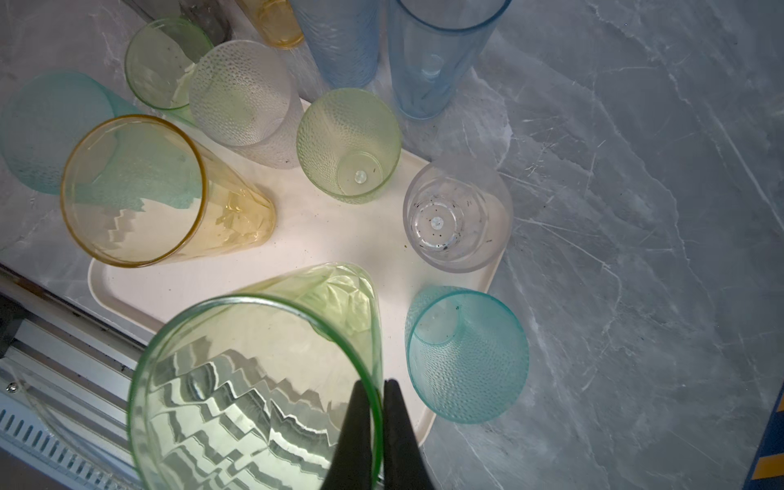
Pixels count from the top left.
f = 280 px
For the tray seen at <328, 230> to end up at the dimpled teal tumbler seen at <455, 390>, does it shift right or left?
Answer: right
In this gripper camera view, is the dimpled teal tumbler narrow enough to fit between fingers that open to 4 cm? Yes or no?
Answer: no
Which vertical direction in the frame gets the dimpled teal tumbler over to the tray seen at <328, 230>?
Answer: up
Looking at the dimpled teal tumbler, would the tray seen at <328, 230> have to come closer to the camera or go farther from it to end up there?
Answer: closer
